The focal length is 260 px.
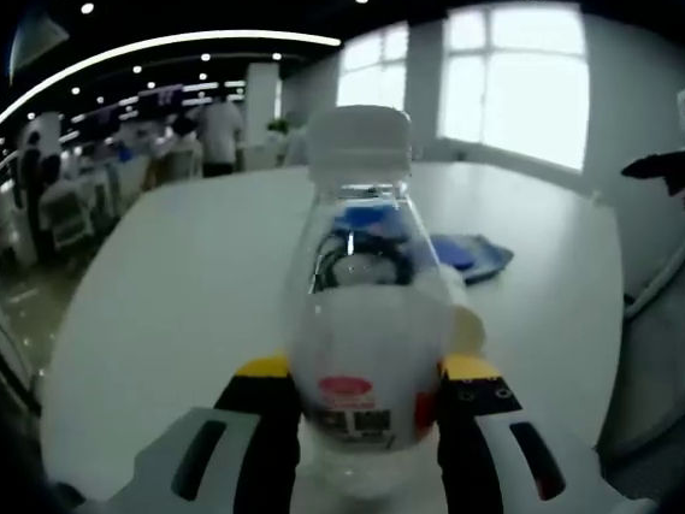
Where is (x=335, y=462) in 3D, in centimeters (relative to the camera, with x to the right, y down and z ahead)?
(-0.8, 12.8, 12.1)

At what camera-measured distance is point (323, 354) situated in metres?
0.07

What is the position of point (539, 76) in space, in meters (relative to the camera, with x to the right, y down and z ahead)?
(1.826, -1.710, 1.392)

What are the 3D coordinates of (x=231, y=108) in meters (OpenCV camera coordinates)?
(-1.193, -1.520, 2.166)

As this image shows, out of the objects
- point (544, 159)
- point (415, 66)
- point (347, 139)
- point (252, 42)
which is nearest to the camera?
point (347, 139)

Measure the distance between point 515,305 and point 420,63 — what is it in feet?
11.48

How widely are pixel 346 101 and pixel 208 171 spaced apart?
114.00 inches

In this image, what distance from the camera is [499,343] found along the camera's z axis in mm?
205

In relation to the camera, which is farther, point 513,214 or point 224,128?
point 224,128

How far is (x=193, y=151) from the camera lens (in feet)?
5.66

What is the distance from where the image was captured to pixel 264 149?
282.0cm

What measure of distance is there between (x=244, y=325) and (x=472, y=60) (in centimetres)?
318.5

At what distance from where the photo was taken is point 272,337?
8.67 inches

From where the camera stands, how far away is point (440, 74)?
7.684ft

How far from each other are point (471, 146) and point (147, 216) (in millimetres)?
2875

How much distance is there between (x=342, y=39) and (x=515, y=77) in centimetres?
352.0

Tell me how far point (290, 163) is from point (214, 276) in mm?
1396

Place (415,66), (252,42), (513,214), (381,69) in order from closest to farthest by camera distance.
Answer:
(513,214), (415,66), (381,69), (252,42)

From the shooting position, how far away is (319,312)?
0.234 feet

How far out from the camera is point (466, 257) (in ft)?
1.11

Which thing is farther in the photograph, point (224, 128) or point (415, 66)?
point (415, 66)

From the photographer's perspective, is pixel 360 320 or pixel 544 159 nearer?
pixel 360 320

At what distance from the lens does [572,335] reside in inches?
7.60
